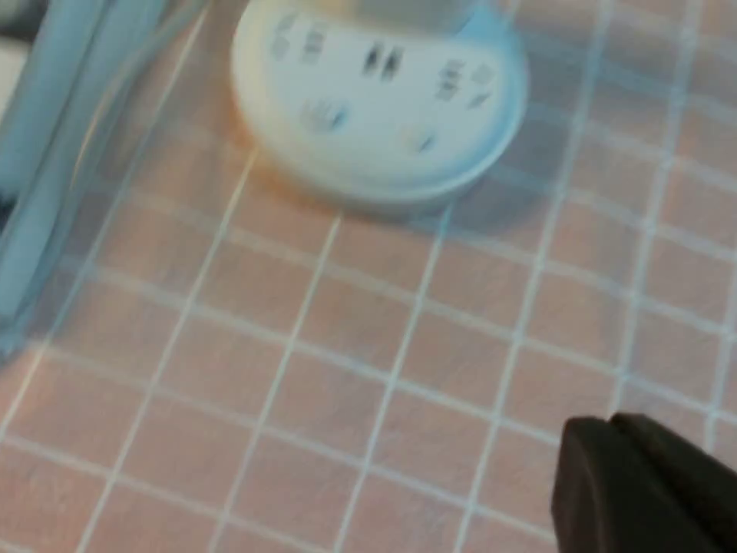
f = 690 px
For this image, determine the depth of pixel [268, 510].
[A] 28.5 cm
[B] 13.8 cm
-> A
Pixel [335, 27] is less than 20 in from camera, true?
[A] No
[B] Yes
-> B
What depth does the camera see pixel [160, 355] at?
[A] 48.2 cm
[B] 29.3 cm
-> B
